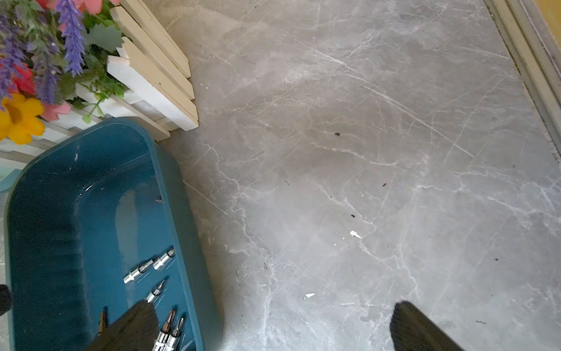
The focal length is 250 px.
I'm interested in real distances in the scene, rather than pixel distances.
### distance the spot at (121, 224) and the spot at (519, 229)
~39.0 cm

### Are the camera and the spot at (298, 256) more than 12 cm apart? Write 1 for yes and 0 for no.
1

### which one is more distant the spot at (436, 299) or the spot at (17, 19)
The spot at (436, 299) is further.

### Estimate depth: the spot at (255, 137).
Around 28.3 cm.

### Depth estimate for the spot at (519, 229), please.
Roughly 22.8 cm from the viewpoint.

